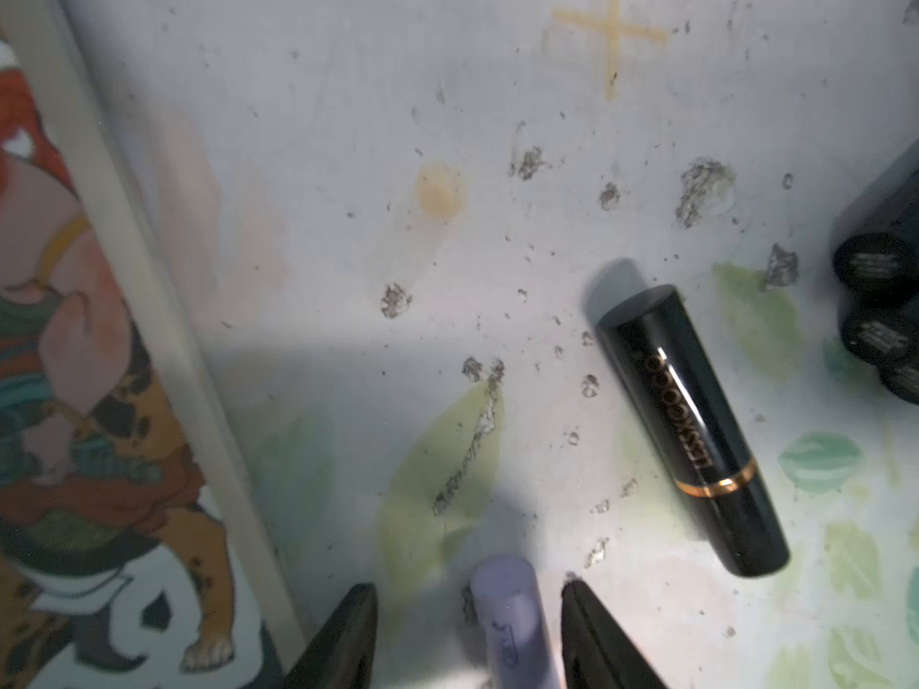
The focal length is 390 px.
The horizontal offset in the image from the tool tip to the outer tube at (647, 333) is 44 mm right.
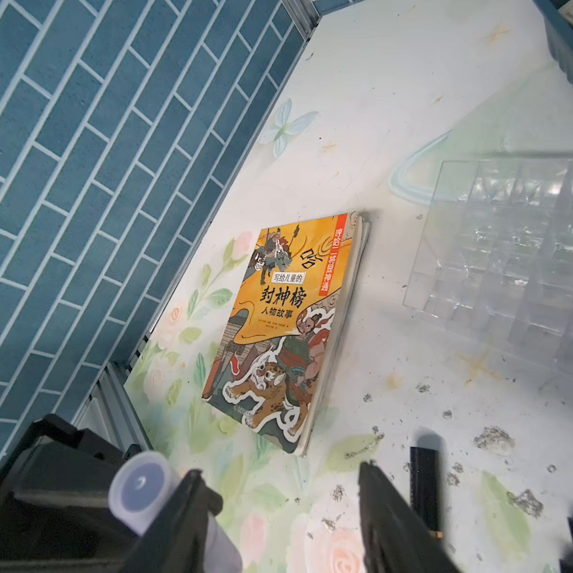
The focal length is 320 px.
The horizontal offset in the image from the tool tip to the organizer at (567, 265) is 206 mm right.
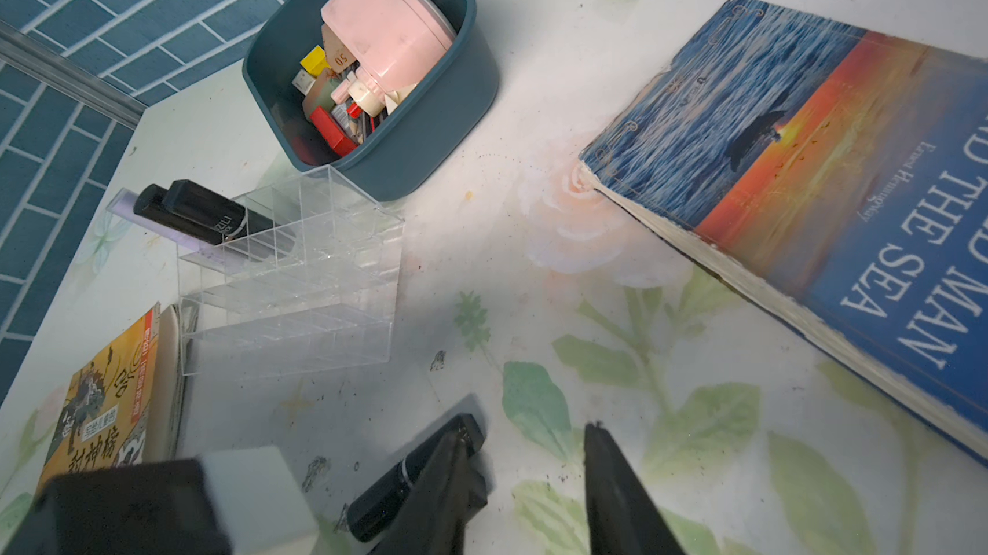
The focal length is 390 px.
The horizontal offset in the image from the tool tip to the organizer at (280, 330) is 183 mm left.
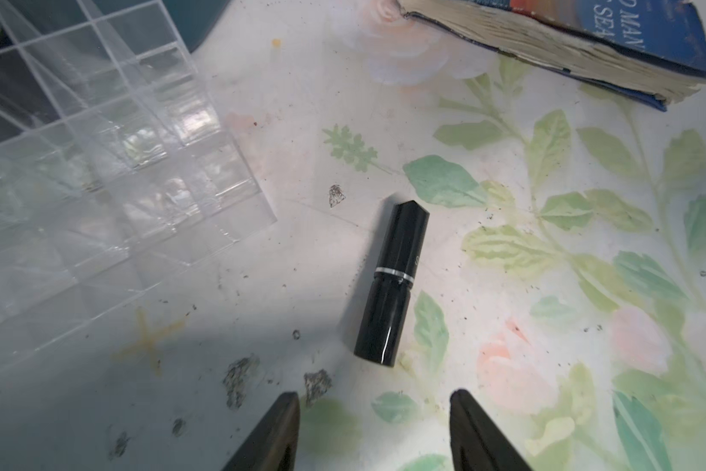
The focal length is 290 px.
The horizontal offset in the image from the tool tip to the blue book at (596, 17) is 142 mm right.
